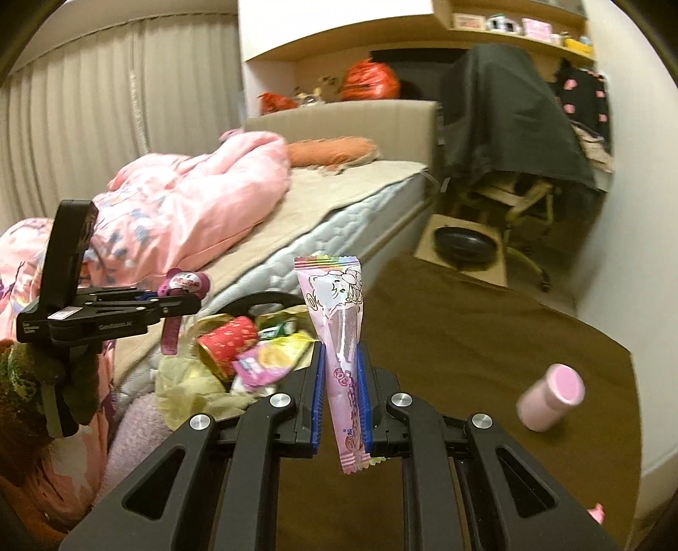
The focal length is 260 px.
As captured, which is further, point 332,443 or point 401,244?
point 401,244

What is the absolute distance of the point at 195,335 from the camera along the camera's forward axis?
13.97 inches

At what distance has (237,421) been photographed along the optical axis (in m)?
0.071

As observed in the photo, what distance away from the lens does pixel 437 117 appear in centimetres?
100.8

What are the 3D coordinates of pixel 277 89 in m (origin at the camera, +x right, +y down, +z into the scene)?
(-0.540, -1.688, 1.752)

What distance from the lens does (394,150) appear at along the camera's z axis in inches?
46.91

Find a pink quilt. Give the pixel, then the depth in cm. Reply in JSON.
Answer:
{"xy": [191, 199], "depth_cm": 49.7}

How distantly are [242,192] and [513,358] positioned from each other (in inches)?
23.74

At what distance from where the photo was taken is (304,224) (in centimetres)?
60.5

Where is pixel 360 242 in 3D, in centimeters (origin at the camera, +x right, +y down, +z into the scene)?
(5.7, -11.9, 72.2)

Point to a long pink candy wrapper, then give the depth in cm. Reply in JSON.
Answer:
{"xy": [339, 322], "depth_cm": 11.9}

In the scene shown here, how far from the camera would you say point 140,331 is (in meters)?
0.143

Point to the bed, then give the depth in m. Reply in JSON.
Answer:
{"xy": [339, 199], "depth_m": 0.719}

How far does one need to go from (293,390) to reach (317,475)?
0.174m

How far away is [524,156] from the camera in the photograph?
647 millimetres

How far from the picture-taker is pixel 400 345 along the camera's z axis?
31.0cm

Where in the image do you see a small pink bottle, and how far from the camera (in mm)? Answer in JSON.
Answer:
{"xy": [551, 394], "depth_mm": 177}

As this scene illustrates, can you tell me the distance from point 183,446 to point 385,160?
1.408m

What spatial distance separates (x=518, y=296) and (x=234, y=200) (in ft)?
1.902

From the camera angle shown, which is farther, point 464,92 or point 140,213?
point 464,92

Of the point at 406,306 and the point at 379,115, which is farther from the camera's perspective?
the point at 379,115
